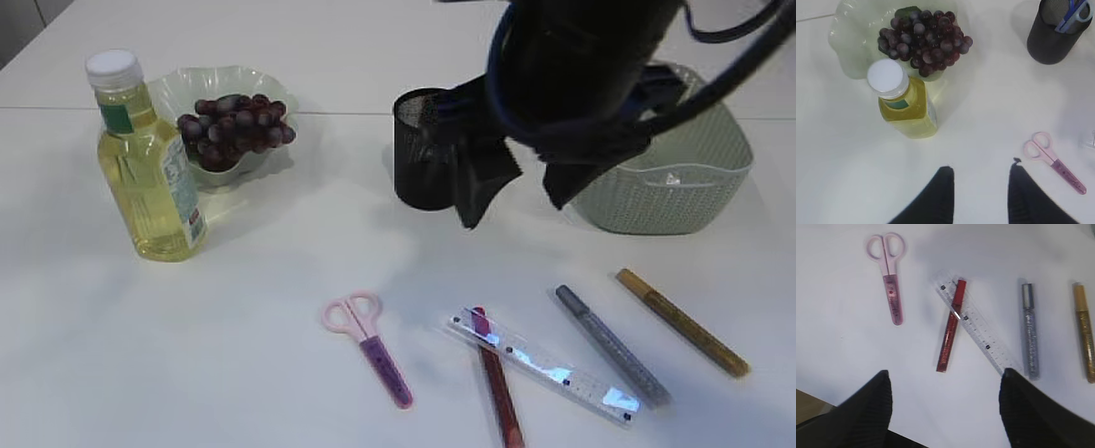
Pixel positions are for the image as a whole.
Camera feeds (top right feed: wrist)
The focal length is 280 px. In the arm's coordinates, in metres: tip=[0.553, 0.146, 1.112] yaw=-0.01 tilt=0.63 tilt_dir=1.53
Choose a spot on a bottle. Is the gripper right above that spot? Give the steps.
Bottle: at (905, 100)
Going straight down, the gripper lands at: (974, 189)
Error right in the picture ≈ -0.084 m
Error up in the picture ≈ 0.100 m
Picture right, in the arm's axes = (cos(yaw), sin(yaw)) = (cos(-0.01), sin(-0.01)) = (1.000, -0.010)
Picture up, in the arm's axes = (-sin(yaw), cos(yaw)) = (0.010, 1.000)
Move = error right × picture right + error up × picture up = -0.084 × (1.000, -0.010) + 0.100 × (0.010, 1.000) = (-0.083, 0.101) m
Target = tip + move = (0.553, 0.146) + (-0.083, 0.101) = (0.470, 0.247) m
Length of the move = √((-0.083)² + 0.101²) = 0.131 m
Lined up (within 0.02 m)? 0.131 ≥ 0.02, so no
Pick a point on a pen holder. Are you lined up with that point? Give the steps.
Pen holder: at (1053, 31)
Going straight down, the gripper lands at: (974, 189)
Error right in the picture ≈ 0.116 m
Error up in the picture ≈ 0.230 m
Picture right, in the arm's axes = (cos(yaw), sin(yaw)) = (cos(-0.01), sin(-0.01)) = (1.000, -0.010)
Picture up, in the arm's axes = (-sin(yaw), cos(yaw)) = (0.010, 1.000)
Move = error right × picture right + error up × picture up = 0.116 × (1.000, -0.010) + 0.230 × (0.010, 1.000) = (0.118, 0.229) m
Target = tip + move = (0.553, 0.146) + (0.118, 0.229) = (0.671, 0.375) m
Length of the move = √(0.118² + 0.229²) = 0.258 m
Lined up (within 0.02 m)? 0.258 ≥ 0.02, so no
